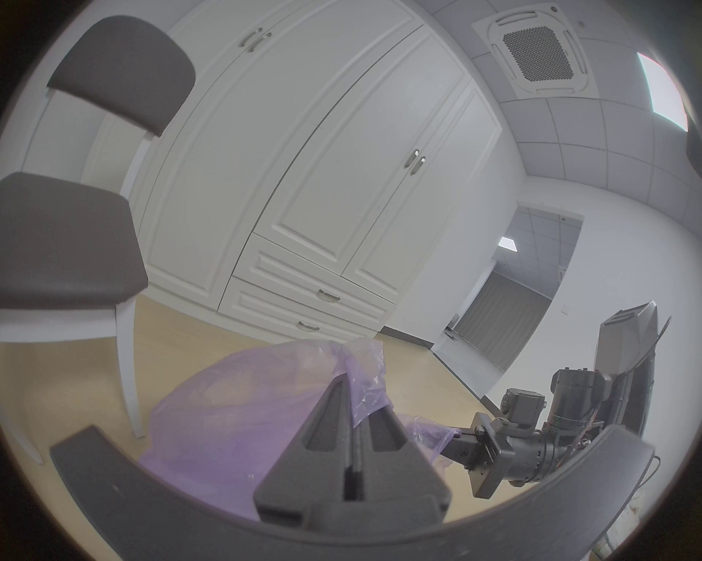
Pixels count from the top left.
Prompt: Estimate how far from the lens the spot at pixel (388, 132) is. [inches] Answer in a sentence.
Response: The distance from the camera to the spot at pixel (388, 132) is 25 in.

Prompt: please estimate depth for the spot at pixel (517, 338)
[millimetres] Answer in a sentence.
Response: The estimated depth of the spot at pixel (517, 338) from the camera is 4516 mm.

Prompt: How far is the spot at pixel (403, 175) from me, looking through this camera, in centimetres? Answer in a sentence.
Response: The range from the camera to the spot at pixel (403, 175) is 73 cm.

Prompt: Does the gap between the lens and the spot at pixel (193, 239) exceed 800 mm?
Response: no

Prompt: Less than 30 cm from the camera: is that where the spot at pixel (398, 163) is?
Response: no

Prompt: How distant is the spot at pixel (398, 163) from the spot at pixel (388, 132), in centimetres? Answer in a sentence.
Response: The estimated distance from the spot at pixel (398, 163) to the spot at pixel (388, 132) is 13 cm.

